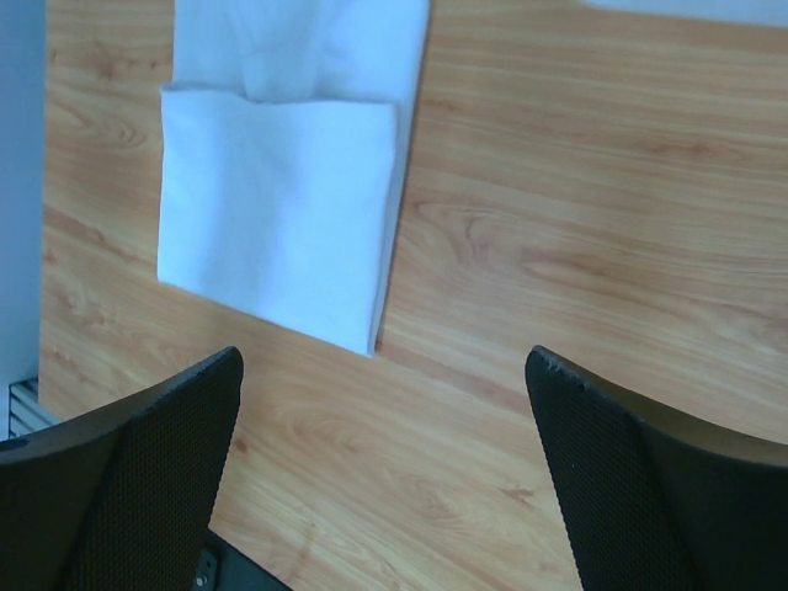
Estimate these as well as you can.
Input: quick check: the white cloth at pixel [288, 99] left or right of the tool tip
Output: left
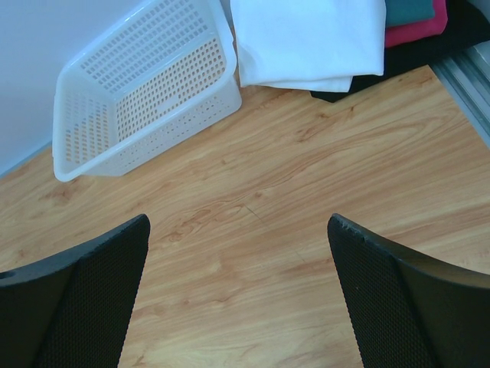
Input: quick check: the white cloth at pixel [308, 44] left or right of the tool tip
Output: right
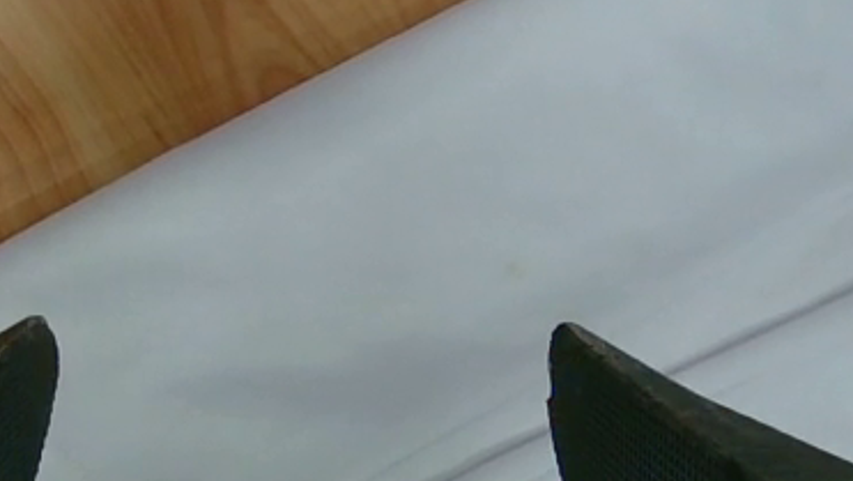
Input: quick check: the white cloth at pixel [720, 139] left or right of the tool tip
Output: right
